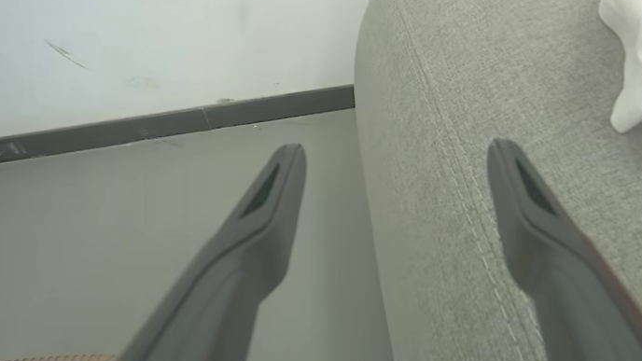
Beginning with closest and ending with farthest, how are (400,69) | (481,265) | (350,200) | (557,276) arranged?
(557,276)
(481,265)
(400,69)
(350,200)

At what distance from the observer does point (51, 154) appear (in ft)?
2.825

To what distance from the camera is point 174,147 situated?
0.830m

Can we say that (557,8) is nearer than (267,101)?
Yes

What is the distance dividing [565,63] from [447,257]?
10.6 centimetres

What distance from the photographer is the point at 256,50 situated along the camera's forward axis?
74.6 centimetres

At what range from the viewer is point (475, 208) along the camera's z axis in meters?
0.190

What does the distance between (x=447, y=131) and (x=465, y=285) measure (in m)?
0.080

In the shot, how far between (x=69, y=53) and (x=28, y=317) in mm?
388

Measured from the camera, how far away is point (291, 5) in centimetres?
69.5

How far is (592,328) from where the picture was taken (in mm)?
64

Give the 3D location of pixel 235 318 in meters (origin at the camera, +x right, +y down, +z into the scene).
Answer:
(-0.014, 0.023, 0.078)

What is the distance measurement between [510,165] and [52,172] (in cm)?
88.3

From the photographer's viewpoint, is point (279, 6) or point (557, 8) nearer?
point (557, 8)

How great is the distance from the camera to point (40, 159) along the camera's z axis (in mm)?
860

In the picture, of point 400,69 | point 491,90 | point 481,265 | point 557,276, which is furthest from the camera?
point 400,69

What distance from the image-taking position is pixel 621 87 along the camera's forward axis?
18.2cm

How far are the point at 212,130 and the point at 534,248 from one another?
80.5cm

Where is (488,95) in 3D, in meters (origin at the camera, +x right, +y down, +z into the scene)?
(0.080, -0.042, 0.216)

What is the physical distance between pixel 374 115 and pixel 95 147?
2.249ft

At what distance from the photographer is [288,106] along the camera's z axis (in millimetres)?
820

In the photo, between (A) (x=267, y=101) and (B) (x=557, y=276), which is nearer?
(B) (x=557, y=276)

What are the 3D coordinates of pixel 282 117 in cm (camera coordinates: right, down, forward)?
(-7.0, -11.5, 83.5)
